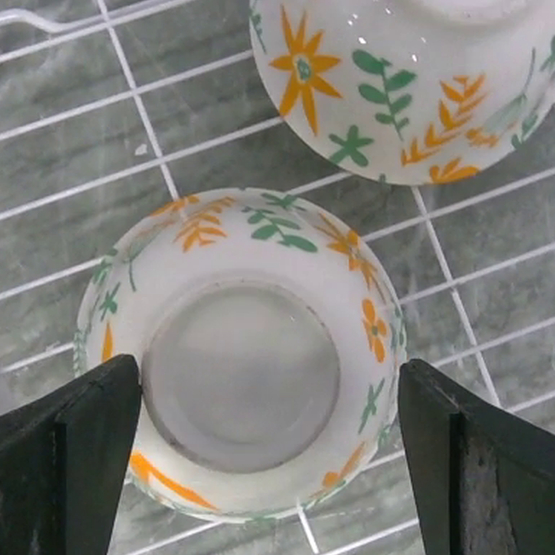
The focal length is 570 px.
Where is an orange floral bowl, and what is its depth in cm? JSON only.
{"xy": [252, 306], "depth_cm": 15.2}
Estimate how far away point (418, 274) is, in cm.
25.8
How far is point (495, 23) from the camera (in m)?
0.162
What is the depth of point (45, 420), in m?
0.099
